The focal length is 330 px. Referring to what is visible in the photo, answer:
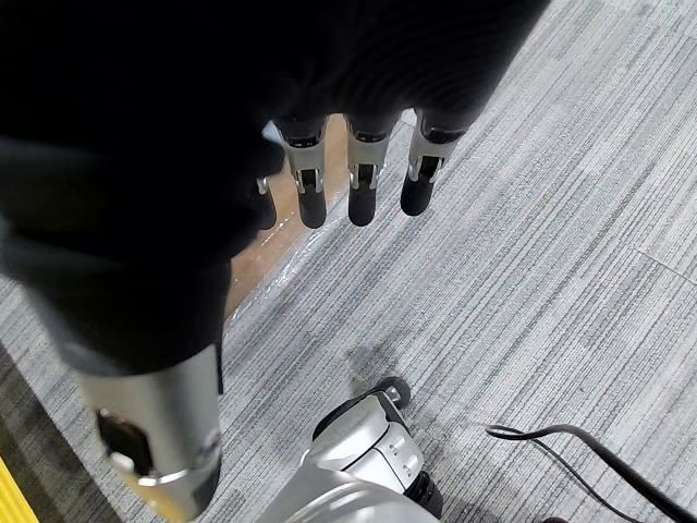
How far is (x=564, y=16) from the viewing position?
0.69 meters

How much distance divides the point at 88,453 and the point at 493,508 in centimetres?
66.5

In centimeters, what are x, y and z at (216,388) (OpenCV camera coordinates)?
(-2.9, 2.8, 7.9)

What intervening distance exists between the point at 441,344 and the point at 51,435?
2.309 feet

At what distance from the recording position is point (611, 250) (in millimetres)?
549

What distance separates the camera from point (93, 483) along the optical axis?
1.801 ft

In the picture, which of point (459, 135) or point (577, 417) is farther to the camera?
point (577, 417)

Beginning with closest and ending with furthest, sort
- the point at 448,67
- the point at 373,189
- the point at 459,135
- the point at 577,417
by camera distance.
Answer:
the point at 448,67 → the point at 459,135 → the point at 373,189 → the point at 577,417

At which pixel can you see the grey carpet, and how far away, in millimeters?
(566,217), 572 millimeters

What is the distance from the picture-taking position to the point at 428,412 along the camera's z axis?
0.52 m

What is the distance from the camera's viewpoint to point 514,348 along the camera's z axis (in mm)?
533

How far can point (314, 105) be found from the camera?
0.250ft

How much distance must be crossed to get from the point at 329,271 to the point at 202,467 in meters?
0.52

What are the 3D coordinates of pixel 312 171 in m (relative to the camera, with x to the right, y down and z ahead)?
(-0.011, -0.044, 0.144)

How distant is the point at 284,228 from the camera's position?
0.60 m

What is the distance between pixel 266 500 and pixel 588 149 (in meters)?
0.82

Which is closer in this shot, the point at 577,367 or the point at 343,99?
the point at 343,99

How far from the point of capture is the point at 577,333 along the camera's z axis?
0.53 metres
